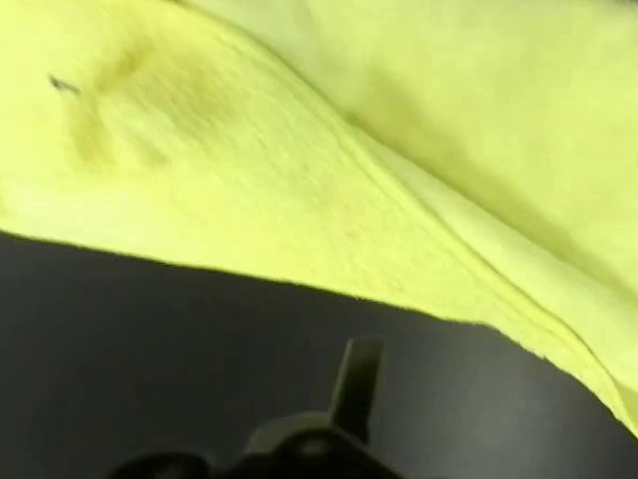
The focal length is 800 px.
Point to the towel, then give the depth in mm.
537,143, 284 millimetres
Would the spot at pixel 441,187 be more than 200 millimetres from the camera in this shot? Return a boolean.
true
